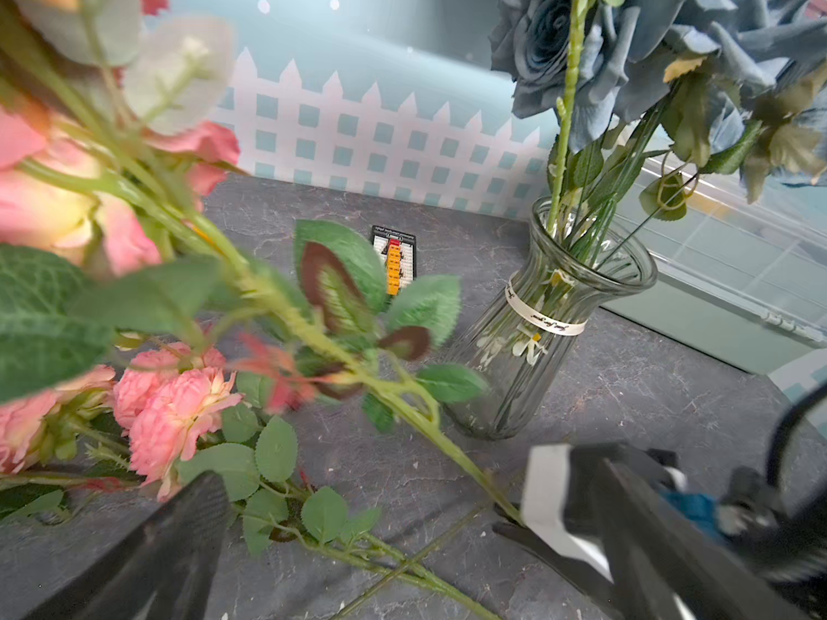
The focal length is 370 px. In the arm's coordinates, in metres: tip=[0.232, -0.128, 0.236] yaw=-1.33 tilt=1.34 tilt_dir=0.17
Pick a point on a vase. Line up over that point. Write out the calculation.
Vase: at (509, 382)
Spot straight below the gripper: below the image
Gap right in the image ≈ 0.131 m
Gap up in the image ≈ 0.153 m
Image right, in the arm's axes = (cos(yaw), sin(yaw)) = (cos(-1.33), sin(-1.33)) = (0.238, -0.971)
Image up, in the arm's axes = (-sin(yaw), cos(yaw)) = (0.971, 0.238)
Move = gap right × image right + gap up × image up = 0.131 × (0.238, -0.971) + 0.153 × (0.971, 0.238) = (0.180, -0.091) m
Goal = tip + move = (0.232, -0.128) + (0.180, -0.091) = (0.412, -0.219) m
Distance to move = √(0.180² + (-0.091)²) = 0.202 m
Lined up to begin with (within 0.02 m)? 0.202 ≥ 0.02, so no
